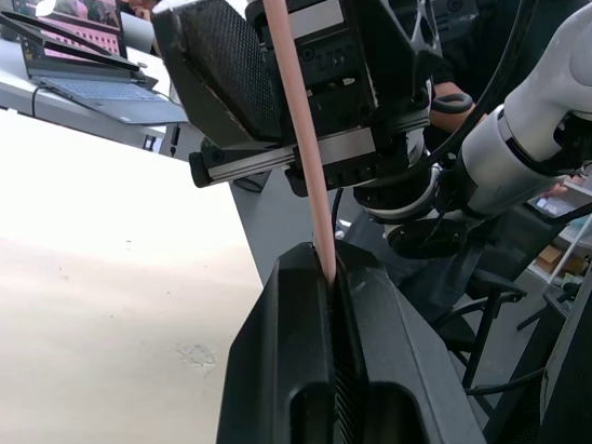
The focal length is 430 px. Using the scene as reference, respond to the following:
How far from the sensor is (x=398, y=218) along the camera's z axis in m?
0.310

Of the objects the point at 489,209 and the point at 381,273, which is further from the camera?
the point at 489,209

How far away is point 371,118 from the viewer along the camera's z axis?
142 mm

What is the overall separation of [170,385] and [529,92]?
28.2cm

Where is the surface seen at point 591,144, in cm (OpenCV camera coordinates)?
(16.6, -4.4, 23.4)

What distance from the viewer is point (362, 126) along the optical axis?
0.479 feet

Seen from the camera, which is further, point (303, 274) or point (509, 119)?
point (509, 119)

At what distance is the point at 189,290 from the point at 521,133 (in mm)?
271

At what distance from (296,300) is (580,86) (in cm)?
23.3

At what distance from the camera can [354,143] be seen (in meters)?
0.149

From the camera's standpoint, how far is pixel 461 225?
1.080 ft

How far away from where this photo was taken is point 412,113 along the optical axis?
0.148 meters

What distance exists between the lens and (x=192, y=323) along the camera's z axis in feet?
1.037

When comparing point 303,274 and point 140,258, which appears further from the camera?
point 140,258

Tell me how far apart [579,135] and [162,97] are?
925mm

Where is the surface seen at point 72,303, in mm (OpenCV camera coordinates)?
(-153, 55, 285)

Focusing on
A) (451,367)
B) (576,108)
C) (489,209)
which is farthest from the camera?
(489,209)

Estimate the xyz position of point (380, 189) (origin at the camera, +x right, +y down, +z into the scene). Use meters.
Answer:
(0.056, -0.022, 0.281)

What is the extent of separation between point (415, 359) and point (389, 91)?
0.081 metres

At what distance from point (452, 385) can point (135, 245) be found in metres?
0.358

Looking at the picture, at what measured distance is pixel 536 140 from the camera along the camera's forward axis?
253 mm

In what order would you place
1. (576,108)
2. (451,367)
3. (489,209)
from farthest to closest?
1. (489,209)
2. (576,108)
3. (451,367)

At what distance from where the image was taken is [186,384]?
262 millimetres
